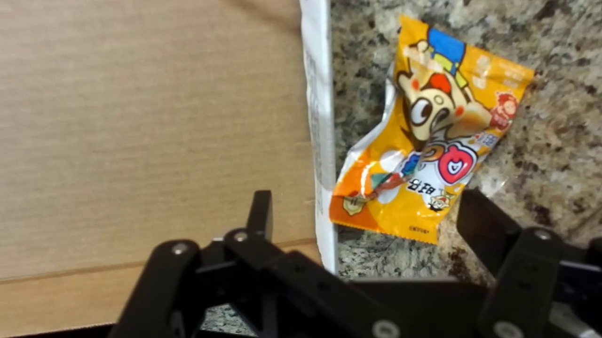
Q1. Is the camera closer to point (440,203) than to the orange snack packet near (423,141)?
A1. no

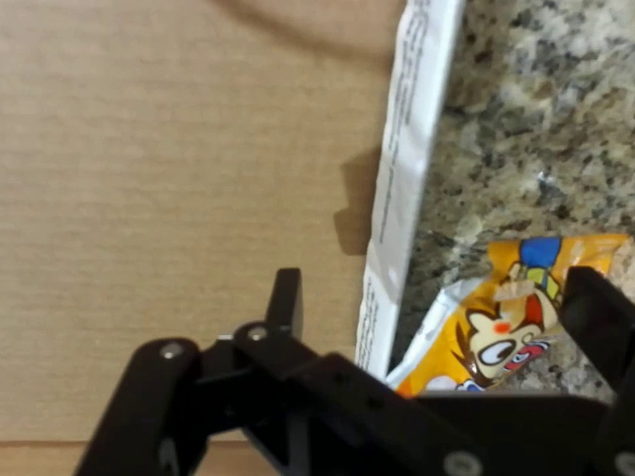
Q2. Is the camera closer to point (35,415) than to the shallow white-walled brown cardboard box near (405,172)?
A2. no

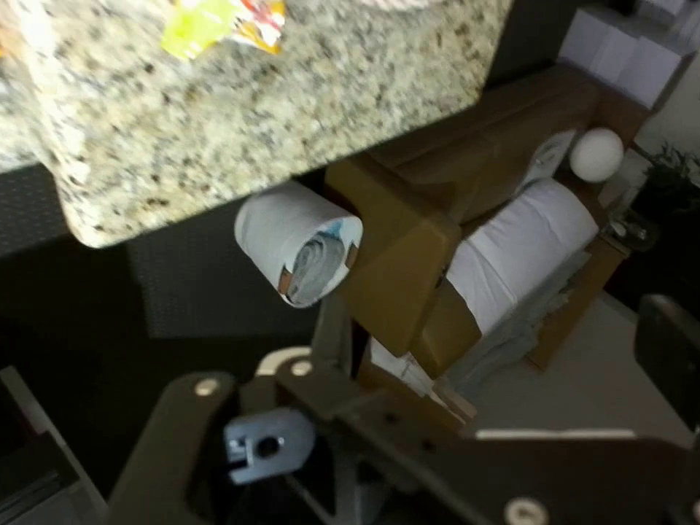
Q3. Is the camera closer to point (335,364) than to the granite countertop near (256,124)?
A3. yes

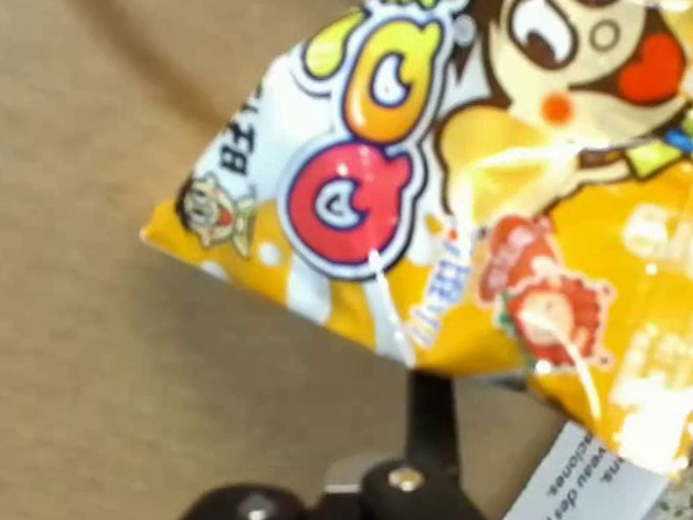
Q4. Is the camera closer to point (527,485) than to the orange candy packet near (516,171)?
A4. no

